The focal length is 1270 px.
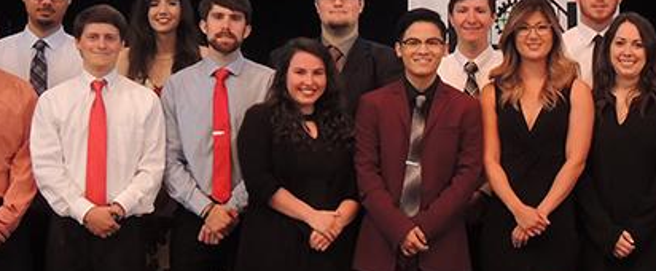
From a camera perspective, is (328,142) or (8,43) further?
(8,43)

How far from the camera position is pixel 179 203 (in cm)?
429

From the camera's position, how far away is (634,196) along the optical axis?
12.6 ft

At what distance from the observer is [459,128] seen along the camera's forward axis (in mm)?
3917

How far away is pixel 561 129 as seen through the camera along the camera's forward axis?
3.87 metres

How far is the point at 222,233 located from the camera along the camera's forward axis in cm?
415

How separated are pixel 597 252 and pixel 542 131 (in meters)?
0.41

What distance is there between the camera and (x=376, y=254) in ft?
12.9

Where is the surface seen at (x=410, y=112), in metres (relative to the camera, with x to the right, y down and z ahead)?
(0.26, -0.07, 3.96)

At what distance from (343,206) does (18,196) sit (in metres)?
1.09

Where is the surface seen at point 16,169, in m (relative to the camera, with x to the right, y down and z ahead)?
(-1.02, 0.11, 4.32)

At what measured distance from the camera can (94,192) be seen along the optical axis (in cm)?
418

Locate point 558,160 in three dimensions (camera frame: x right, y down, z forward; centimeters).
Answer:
(71, 8, 387)

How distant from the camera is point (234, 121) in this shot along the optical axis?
168 inches

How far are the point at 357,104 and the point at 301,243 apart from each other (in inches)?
19.8

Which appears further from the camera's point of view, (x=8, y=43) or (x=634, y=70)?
(x=8, y=43)

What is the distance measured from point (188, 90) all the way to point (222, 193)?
39 cm

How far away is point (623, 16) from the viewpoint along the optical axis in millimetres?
3939

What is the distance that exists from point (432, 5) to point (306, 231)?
2010mm

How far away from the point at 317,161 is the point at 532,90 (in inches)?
27.9

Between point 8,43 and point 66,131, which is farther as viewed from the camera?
point 8,43
